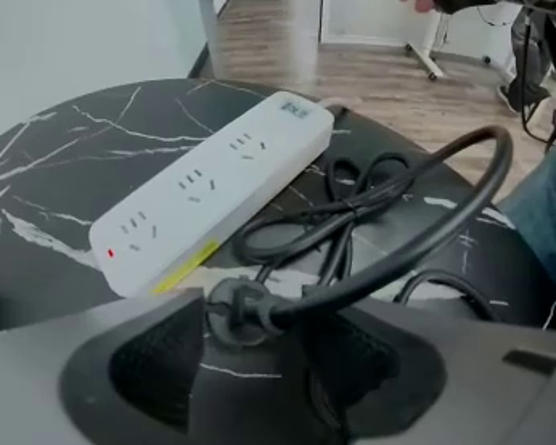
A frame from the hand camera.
In terms of distance from the camera, by what margin does the spot at pixel column 402, row 31 exceed the spot at pixel column 84, row 161 (cm)? No need to be exact. Say it as you would aloud.
One hundred twenty-five centimetres
Estimate how far from the lens the spot at pixel column 180, row 214 is. Answer in cm. No need to be exact. Say it as you would aloud.
Twelve centimetres
Tell me the distance from the viewpoint to the spot at pixel column 140, row 267. Answer in cm. No need to be exact. Say it as you would aloud.
Eleven centimetres
From where this photo was taken, how far away is the spot at pixel column 433, row 175 (cm)? No need to be exact. Say it as you would aloud.
Seventeen centimetres
